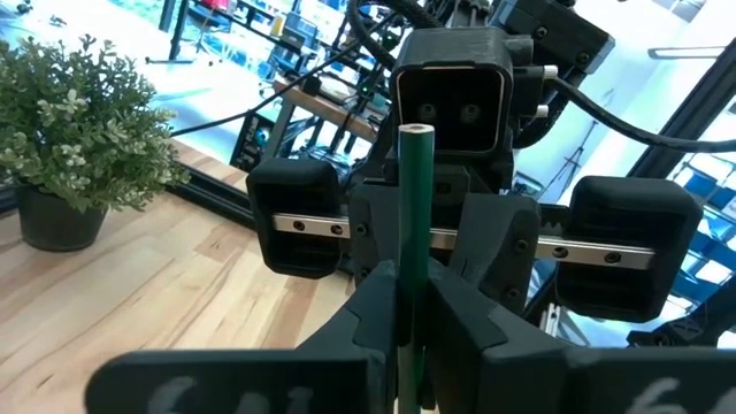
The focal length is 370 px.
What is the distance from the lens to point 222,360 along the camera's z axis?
3.6cm

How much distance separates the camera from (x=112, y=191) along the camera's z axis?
349 mm

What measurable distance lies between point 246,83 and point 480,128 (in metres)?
4.07

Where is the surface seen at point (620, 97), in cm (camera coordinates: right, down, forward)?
(263.4, -121.3, 391.2)

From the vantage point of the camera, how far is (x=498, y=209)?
14.4 cm

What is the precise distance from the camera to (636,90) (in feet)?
12.47

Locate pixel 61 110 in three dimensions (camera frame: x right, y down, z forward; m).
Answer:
(-0.261, -0.085, 0.311)

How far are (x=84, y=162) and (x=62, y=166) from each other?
17 mm

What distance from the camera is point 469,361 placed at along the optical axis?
0.204 feet

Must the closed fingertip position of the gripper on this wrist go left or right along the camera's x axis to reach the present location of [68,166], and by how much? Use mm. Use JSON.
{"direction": "left", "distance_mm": 268}

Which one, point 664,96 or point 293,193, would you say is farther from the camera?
point 664,96

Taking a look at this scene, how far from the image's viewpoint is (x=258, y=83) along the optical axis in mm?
3767

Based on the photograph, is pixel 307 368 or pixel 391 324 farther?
pixel 391 324

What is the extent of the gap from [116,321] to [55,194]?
13.4cm

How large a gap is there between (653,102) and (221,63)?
4.40m

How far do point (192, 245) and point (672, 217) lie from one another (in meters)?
0.52

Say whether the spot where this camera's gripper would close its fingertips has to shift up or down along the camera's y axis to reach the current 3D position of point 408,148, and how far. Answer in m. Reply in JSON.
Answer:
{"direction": "up", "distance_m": 0.032}

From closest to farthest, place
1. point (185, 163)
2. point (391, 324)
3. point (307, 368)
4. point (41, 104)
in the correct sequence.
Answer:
point (307, 368)
point (391, 324)
point (41, 104)
point (185, 163)

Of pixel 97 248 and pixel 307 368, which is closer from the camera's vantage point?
pixel 307 368

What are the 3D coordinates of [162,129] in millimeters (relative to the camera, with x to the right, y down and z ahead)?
(-217, -85, 384)

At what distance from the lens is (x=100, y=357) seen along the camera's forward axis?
33.0cm

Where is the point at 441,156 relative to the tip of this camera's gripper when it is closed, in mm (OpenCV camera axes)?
(22, -44, 64)

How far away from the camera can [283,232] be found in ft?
0.63

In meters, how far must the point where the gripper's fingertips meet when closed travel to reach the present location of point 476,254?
0.04

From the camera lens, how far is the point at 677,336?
0.64 meters

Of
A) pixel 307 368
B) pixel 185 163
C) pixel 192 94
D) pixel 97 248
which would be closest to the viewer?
pixel 307 368

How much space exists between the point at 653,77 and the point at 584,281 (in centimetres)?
466.8
